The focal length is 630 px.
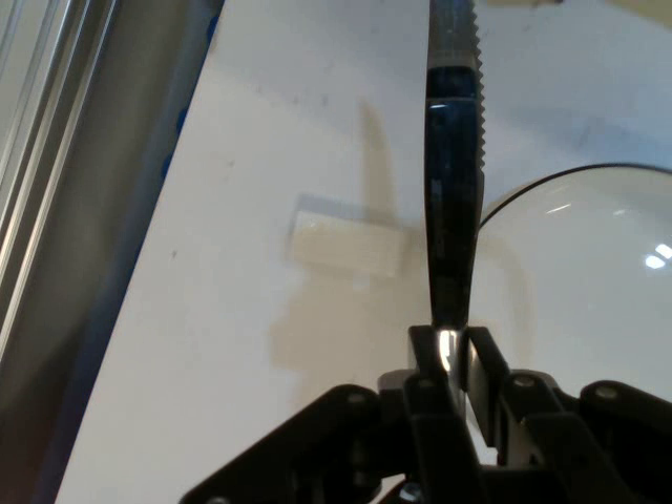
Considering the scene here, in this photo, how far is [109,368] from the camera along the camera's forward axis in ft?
1.567

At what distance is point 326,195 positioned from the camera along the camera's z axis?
1.398 feet

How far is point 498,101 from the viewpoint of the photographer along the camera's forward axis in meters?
0.393

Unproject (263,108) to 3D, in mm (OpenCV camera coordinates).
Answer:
(-50, -98, 435)

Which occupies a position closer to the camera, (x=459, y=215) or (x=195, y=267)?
(x=459, y=215)

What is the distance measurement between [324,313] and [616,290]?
18.1 centimetres

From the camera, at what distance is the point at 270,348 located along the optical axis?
44.1cm

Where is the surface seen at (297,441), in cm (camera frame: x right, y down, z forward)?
(-0.7, 3.5, 11.8)

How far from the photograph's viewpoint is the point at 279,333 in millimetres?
439

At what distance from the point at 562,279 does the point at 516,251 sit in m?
0.032

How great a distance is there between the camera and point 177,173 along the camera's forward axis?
45.5 cm

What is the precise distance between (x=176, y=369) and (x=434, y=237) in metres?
0.332

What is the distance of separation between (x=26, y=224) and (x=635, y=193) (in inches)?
18.35

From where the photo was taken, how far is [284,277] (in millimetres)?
437

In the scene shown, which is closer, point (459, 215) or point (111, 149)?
point (459, 215)

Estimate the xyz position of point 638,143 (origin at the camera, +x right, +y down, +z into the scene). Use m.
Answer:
(0.176, -0.063, 0.373)

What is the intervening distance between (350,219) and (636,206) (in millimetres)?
170

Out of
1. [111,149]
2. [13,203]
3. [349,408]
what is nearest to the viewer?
[349,408]

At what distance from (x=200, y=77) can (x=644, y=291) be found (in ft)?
1.050

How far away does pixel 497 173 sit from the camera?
0.395 m

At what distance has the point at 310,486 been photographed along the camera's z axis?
117 mm

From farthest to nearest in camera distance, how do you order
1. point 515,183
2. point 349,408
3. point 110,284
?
point 110,284, point 515,183, point 349,408

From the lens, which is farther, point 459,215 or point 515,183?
point 515,183
